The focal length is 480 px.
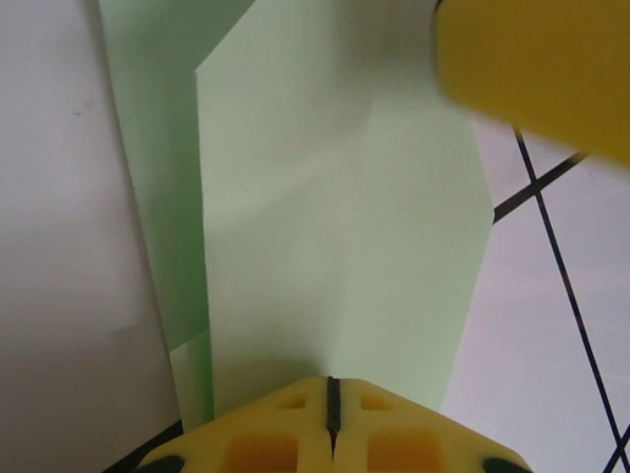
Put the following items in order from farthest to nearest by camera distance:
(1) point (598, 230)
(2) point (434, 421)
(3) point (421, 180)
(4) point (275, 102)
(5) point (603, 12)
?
1. (1) point (598, 230)
2. (3) point (421, 180)
3. (4) point (275, 102)
4. (2) point (434, 421)
5. (5) point (603, 12)

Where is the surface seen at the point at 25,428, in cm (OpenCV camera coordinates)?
(-4.2, 2.8, 7.0)

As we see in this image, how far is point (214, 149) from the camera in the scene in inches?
3.46

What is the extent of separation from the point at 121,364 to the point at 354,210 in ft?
0.181

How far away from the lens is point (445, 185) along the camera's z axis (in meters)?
0.128

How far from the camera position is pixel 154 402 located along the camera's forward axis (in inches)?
3.19

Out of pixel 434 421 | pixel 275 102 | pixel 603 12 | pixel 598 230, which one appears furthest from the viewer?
pixel 598 230

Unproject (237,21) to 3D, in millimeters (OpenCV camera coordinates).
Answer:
(-15, -43, 95)

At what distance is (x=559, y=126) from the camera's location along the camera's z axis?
5.7 centimetres

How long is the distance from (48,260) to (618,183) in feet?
0.683

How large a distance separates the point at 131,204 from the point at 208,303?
0.86 inches

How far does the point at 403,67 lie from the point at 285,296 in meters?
0.069

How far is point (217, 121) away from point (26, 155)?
3.1 cm

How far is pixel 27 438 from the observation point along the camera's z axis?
0.070 m

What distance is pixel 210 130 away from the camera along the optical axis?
0.088 metres

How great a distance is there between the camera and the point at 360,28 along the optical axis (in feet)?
0.378

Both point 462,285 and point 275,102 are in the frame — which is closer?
point 275,102

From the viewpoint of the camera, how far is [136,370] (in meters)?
0.080

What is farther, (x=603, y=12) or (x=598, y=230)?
(x=598, y=230)

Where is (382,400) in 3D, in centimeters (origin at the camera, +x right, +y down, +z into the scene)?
(1.1, 2.8, 8.1)

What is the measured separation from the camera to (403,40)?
0.125 metres

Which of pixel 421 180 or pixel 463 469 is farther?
pixel 421 180
